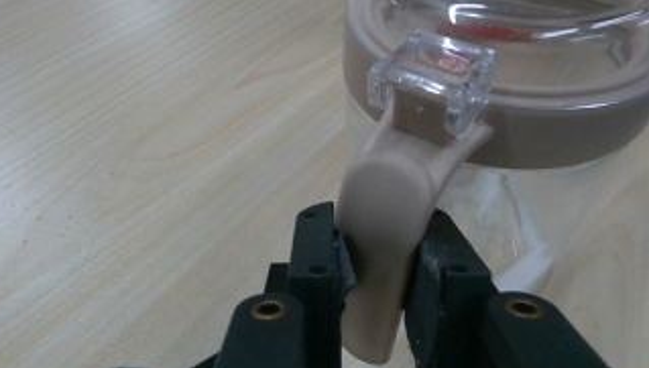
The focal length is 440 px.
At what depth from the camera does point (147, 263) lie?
17.9 cm

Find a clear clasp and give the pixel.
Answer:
(430, 80)

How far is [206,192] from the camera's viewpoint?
0.203 meters

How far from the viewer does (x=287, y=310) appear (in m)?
0.071

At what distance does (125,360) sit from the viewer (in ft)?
0.497

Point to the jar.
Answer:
[552,76]

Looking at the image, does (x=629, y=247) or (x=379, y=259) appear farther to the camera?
(x=629, y=247)

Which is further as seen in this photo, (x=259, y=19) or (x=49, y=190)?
(x=259, y=19)

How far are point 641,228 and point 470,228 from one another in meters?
0.072

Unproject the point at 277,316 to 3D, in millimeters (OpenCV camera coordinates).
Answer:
(-7, 21, 70)

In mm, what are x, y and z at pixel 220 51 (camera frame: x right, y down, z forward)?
(-65, -82, 282)

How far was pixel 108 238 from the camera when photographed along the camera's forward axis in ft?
0.615

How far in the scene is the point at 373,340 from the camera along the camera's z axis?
0.107 meters

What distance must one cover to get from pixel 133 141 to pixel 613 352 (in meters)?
0.228

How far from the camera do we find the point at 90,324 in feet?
0.530

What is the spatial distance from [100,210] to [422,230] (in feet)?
0.533

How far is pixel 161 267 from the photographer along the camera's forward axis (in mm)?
177

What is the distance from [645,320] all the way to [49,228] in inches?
9.43

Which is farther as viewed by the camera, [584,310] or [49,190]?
[49,190]
